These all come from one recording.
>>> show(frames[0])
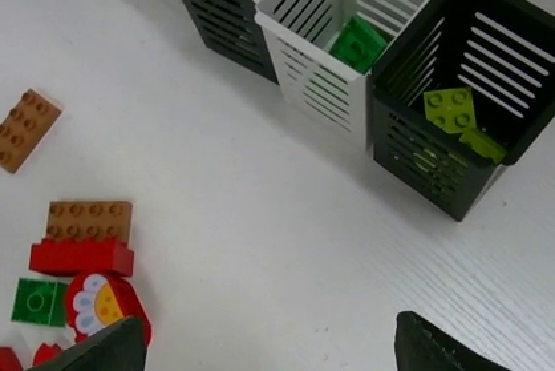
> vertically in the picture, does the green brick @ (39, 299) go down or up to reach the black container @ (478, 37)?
Up
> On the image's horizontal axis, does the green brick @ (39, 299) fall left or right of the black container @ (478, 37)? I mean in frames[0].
Left
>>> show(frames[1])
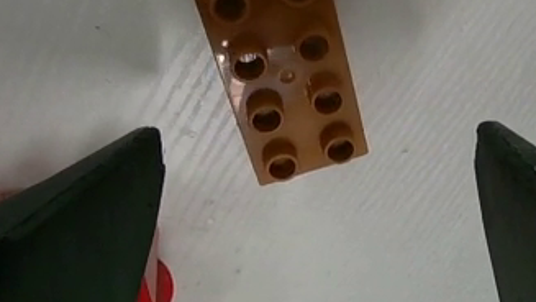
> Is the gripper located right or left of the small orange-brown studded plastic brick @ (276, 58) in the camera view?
Right
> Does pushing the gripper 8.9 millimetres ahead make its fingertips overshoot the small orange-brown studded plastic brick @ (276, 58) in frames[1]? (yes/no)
No
